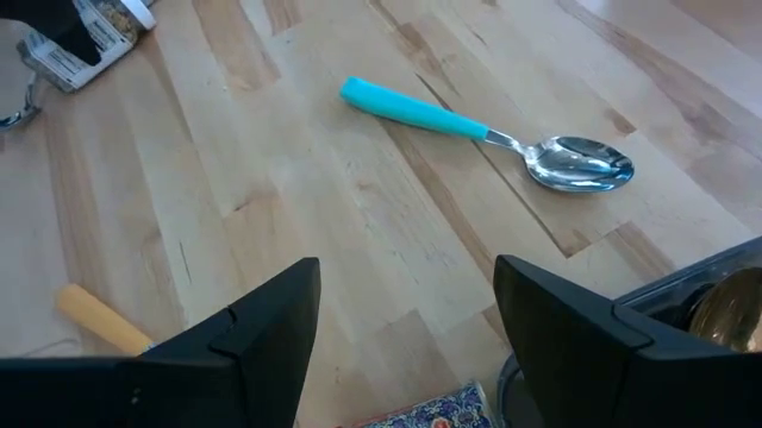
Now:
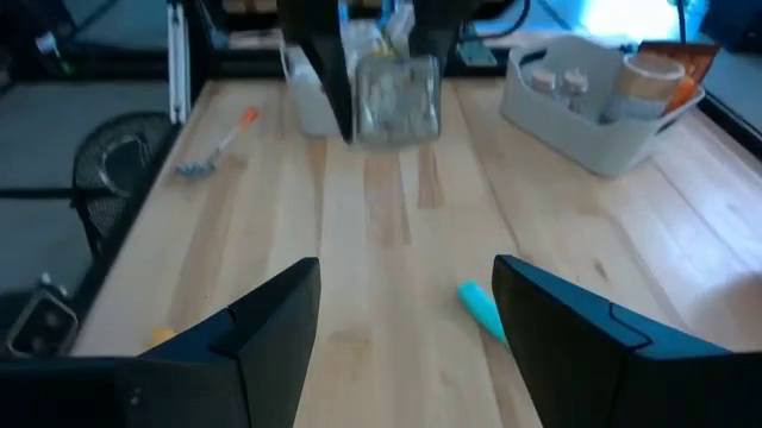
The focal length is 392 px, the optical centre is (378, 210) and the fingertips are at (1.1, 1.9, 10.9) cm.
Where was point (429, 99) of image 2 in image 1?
out of view
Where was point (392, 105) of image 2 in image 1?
out of view
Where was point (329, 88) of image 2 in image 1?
out of view
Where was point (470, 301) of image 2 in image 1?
[356, 96]
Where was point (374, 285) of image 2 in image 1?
[258, 137]
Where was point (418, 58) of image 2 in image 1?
out of view
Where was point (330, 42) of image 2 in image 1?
out of view
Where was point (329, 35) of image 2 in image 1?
out of view
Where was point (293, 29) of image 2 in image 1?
out of view
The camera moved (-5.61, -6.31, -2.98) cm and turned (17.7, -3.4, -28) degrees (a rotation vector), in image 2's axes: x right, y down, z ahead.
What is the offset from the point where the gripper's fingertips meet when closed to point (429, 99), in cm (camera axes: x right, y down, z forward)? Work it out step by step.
Match in image 1: out of view, so can't triangulate
Depth by eye ≈ 19.1 cm
Right of the camera = (x − centre x) × depth ÷ focal length = (429 − 378) × 19.1 ÷ 392 = 2.5 cm
Down from the camera = (y − centre y) × depth ÷ focal length = (99 − 210) × 19.1 ÷ 392 = -5.4 cm
Offset = (right, down, depth) − fingertips = (2.5, -5.4, 19.1) − (1.1, 1.9, 10.9) = (1.4, -7.3, 8.2) cm
If I closed now, would that point be between the fingertips? no
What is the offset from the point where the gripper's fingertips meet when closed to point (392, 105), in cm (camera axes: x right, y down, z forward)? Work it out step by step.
Match in image 1: out of view, so can't triangulate
Depth by eye ≈ 19.0 cm
Right of the camera = (x − centre x) × depth ÷ focal length = (392 − 378) × 19.0 ÷ 392 = 0.7 cm
Down from the camera = (y − centre y) × depth ÷ focal length = (105 − 210) × 19.0 ÷ 392 = -5.1 cm
Offset = (right, down, depth) − fingertips = (0.7, -5.1, 19.0) − (1.1, 1.9, 10.9) = (-0.4, -7.0, 8.1) cm
If I closed now, would that point be between the fingertips? no
